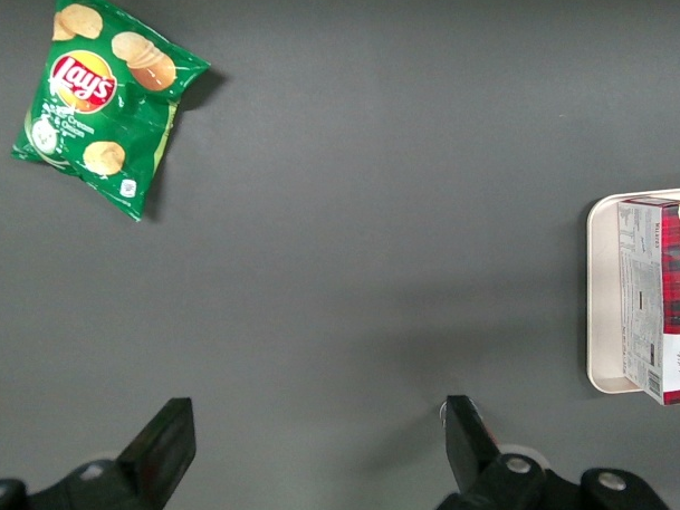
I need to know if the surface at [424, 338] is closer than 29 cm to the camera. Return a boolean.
false
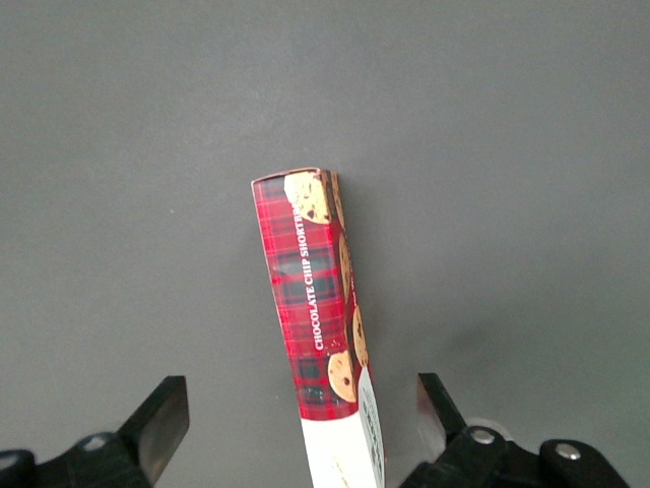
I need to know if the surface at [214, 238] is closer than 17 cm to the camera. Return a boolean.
false
